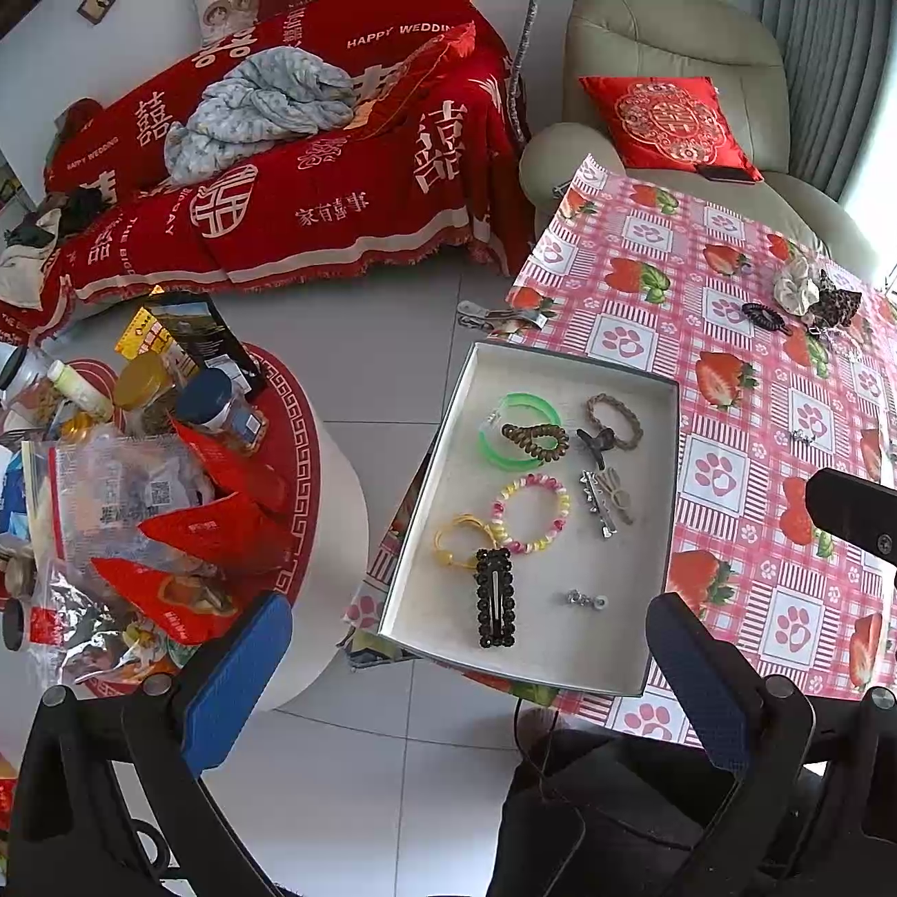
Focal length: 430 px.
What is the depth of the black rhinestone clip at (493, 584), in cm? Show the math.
True size ~ 8.0 cm
Edge pixels: (491, 548), (498, 647)
Apparent size = sqrt((498 - 491)**2 + (647 - 548)**2) = 99 px
Distance from the camera = focal length * true size / apparent size = 430 * 8.0 / 99 = 34.7 cm
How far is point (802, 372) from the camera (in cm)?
40.7
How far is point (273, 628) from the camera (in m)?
0.097
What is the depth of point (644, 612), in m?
0.322
